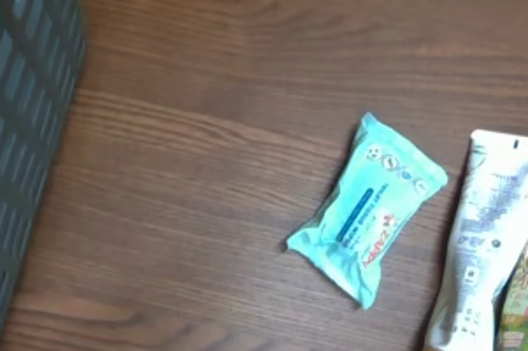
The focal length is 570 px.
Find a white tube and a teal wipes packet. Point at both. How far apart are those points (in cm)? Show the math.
White tube: at (513, 162), depth ~ 46.2 cm
Teal wipes packet: at (392, 179), depth ~ 44.3 cm
Gap in the image plane ~ 10.3 cm
Depth gap = 46.2 - 44.3 = 1.9 cm
Total distance = sqrt(gap in the image plane**2 + depth gap**2) = sqrt(10.3**2 + 1.9**2) = 10.5 cm
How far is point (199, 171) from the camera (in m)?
0.463
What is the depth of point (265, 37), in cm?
50.7
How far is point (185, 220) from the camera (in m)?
0.450
